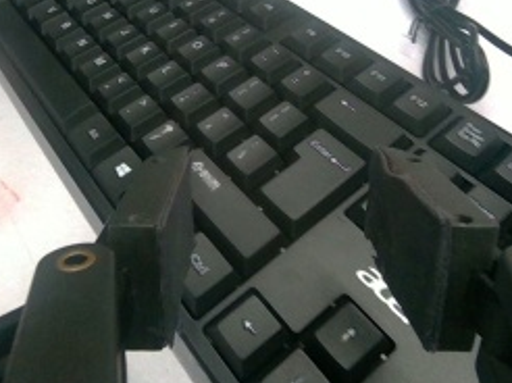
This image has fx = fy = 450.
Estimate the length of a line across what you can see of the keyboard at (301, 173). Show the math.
True span ≈ 13.8 cm
Edge pixels: (185, 366), (374, 52)
Apparent span = sqrt((374 - 185)^2 + (366 - 52)^2) = 366 px
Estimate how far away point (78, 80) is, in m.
0.204
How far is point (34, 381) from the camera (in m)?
0.048
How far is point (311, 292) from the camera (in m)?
0.131
